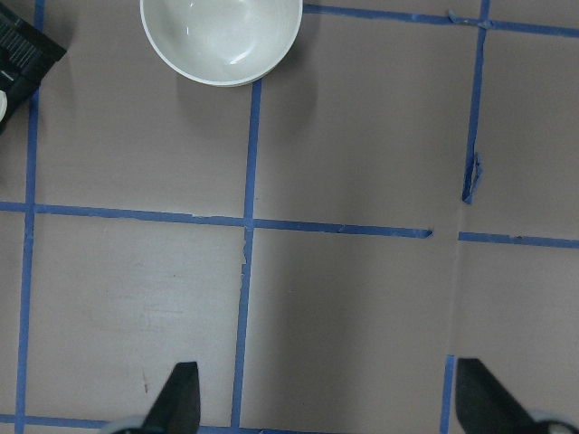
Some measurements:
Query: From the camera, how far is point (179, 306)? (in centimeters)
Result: about 46.9 centimeters
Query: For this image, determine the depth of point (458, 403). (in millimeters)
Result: about 143 millimeters
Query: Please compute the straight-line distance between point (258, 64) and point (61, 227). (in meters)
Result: about 0.276 meters
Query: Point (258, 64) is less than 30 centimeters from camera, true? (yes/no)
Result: no
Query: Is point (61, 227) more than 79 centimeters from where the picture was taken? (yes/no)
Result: no
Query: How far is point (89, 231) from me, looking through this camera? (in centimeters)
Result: about 46.1 centimeters
